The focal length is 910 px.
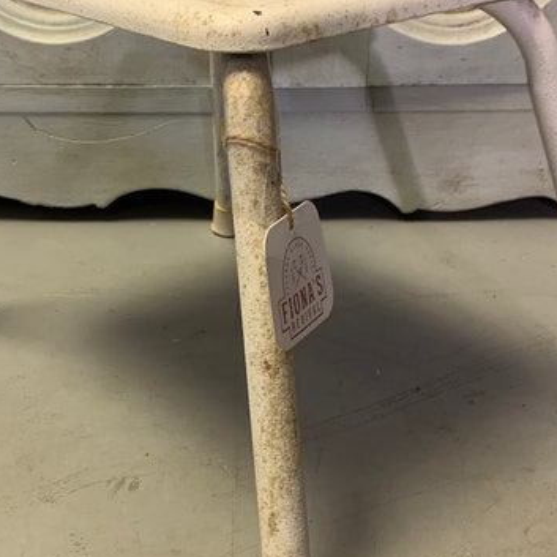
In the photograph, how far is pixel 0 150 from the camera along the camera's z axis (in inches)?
39.7

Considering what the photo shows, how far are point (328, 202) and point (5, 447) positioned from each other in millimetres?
582

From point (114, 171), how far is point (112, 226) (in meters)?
0.07

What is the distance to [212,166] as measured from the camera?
1.03 meters

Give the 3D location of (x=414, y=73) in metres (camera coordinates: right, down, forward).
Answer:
(0.15, -0.22, 0.99)

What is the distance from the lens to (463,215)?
1093 mm

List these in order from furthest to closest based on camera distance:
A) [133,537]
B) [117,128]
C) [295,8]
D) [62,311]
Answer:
[117,128] → [62,311] → [133,537] → [295,8]

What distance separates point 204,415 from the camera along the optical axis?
2.33 feet

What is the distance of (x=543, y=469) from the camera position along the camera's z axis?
0.66 m

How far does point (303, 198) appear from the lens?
106 cm

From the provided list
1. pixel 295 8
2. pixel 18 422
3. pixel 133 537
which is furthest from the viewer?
pixel 18 422

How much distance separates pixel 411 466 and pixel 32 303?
1.34ft

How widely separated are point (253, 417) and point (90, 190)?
24.2 inches

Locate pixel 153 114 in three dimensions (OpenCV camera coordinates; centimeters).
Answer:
(-14, -18, 100)

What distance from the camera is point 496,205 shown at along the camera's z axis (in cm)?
111

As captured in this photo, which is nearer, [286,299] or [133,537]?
[286,299]

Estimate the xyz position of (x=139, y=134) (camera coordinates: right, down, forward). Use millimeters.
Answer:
(-156, -162, 1012)

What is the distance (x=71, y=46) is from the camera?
96cm

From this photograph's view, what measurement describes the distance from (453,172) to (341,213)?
0.46 ft

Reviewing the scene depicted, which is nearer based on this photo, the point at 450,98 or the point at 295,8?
the point at 295,8

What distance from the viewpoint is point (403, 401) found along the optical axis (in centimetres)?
73

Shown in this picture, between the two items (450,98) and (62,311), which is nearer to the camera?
(62,311)

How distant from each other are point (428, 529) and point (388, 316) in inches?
11.2
